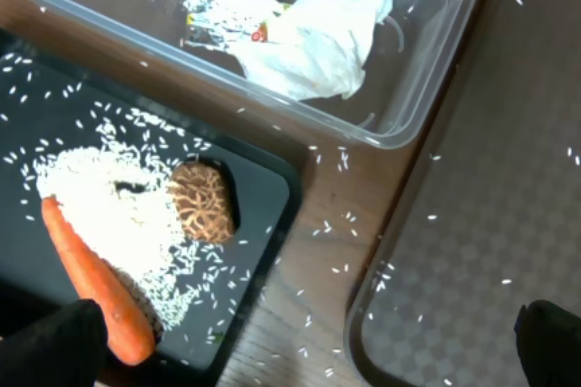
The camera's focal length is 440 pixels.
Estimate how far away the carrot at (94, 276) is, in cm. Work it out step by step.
Actual size ≈ 13.9 cm
Opposite edges: (49, 199), (143, 359)
Size in pixels = √((143 − 49)² + (359 − 199)²) = 186 px
Distance from the camera = focal length × actual size ÷ size in pixels = 440 × 13.9 ÷ 186 = 32.9 cm
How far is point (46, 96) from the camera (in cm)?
33.6
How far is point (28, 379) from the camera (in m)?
0.070
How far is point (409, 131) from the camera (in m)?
0.252
